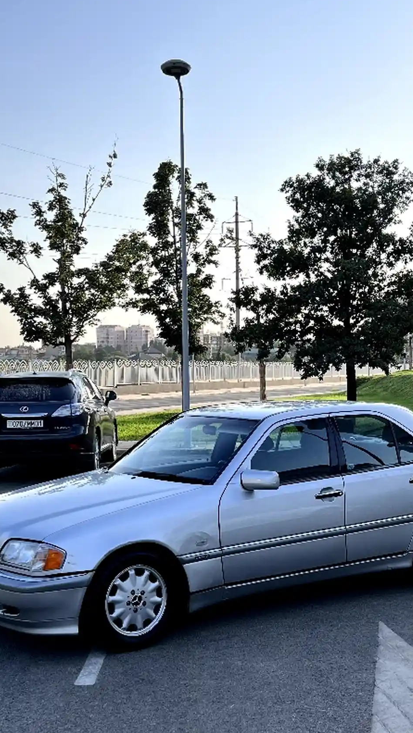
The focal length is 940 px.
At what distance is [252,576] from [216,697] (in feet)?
4.63

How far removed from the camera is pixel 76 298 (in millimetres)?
24314

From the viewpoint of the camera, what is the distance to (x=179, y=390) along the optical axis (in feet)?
214

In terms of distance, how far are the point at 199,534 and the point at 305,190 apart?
58.0 feet

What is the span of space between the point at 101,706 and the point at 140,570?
1.11m

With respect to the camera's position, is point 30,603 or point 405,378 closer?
point 30,603

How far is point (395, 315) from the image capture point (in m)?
20.8

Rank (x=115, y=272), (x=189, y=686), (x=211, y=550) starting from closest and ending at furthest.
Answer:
(x=189, y=686)
(x=211, y=550)
(x=115, y=272)

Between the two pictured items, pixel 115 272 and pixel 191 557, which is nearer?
pixel 191 557

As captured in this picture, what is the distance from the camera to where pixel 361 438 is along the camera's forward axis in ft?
23.2

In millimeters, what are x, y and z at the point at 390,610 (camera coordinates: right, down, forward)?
(1314, 1751, 6689)

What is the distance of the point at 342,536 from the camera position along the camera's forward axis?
6.66 metres

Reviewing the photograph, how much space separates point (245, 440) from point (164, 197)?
2242 cm

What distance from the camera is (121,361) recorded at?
65466mm

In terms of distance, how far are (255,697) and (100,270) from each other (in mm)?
20466

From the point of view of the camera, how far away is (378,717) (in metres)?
4.59

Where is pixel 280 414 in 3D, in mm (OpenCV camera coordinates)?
(543, 356, 6910)

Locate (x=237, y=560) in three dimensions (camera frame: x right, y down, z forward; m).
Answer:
(0.20, 1.27, 6.15)

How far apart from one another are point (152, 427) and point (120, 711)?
66.7 ft

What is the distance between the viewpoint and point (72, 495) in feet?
20.8

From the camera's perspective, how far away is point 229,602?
22.9ft

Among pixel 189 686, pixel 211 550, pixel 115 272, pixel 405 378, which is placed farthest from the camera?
pixel 405 378
